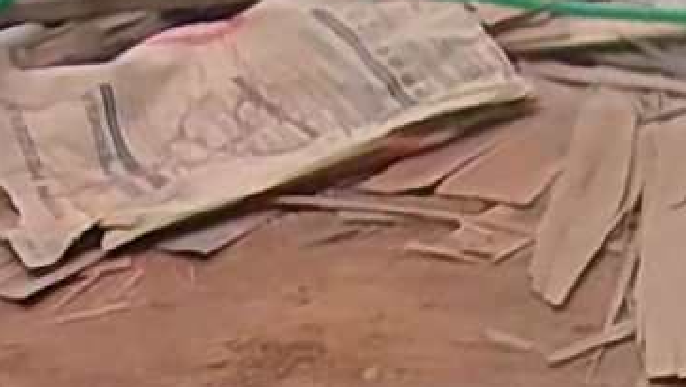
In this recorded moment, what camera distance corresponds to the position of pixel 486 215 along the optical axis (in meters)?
1.287

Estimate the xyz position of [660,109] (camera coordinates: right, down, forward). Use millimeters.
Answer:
(365, -98, 1534)

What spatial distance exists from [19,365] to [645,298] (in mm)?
550

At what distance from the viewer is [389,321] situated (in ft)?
3.661

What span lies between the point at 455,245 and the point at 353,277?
10.4 centimetres

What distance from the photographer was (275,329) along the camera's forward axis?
1.127m

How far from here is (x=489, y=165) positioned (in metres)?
1.417

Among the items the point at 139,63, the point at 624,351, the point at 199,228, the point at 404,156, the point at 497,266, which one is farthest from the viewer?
the point at 139,63

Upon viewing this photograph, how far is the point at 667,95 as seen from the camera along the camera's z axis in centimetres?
156.0

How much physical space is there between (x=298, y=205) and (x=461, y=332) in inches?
12.91

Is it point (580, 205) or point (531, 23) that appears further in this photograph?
point (531, 23)

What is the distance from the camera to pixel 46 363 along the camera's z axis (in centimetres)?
115.4

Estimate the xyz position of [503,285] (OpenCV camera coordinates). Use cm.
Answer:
(14.1, 8.1, 116.6)

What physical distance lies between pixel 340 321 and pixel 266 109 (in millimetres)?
469

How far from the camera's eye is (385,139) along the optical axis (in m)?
1.476

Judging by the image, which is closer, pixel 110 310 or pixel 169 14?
pixel 110 310

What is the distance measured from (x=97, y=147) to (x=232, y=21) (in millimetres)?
340

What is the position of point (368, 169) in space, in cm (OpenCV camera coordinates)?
(2.8, -2.7, 144.9)

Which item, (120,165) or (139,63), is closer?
(120,165)

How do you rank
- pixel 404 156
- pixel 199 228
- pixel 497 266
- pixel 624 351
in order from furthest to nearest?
pixel 404 156 → pixel 199 228 → pixel 497 266 → pixel 624 351

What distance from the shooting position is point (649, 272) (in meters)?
1.139

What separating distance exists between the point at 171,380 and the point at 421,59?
658mm

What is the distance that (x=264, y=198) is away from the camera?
4.471 ft
